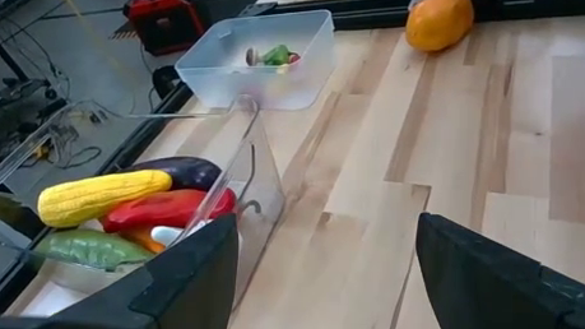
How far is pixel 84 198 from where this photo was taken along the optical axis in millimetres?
374

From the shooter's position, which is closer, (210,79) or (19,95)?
(210,79)

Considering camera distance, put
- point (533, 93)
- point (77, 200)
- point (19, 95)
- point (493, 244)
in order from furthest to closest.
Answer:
point (19, 95)
point (533, 93)
point (77, 200)
point (493, 244)

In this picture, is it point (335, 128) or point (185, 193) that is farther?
point (335, 128)

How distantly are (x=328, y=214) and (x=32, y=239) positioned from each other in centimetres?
29.4

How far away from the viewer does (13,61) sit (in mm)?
3151

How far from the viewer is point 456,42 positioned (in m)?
0.501

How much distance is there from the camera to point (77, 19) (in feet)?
14.088

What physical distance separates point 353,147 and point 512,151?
146mm

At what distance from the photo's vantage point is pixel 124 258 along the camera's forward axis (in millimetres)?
343

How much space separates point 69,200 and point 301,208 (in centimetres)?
21.1

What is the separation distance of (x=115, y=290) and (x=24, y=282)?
0.441 meters

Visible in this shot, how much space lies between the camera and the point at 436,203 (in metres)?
0.346

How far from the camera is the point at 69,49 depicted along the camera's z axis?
12.448ft

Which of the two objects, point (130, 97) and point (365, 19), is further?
point (130, 97)

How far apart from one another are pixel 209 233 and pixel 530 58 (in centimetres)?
46.9

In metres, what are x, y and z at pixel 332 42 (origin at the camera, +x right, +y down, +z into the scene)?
(0.051, -0.157, 0.529)

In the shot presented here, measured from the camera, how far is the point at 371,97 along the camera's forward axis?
1.561 feet

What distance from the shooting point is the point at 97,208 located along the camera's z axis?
1.235 feet

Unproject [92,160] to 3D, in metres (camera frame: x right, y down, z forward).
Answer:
(-0.246, -0.006, 0.505)

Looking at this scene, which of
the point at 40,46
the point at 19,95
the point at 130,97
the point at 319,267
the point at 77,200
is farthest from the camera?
the point at 40,46

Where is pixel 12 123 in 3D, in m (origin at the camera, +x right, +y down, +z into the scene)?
(-1.972, -0.292, 2.871)

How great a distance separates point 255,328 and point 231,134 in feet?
0.826
